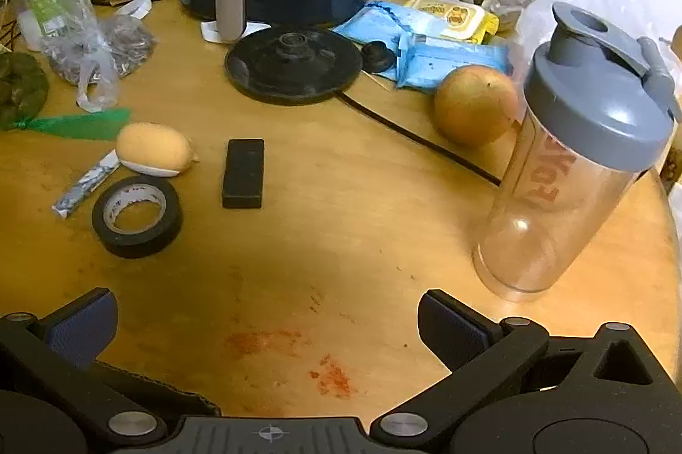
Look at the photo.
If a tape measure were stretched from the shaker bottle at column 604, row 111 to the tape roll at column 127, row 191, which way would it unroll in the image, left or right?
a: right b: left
b

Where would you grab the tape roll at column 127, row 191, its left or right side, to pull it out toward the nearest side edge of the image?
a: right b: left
b

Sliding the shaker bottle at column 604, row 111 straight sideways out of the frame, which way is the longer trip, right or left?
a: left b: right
a

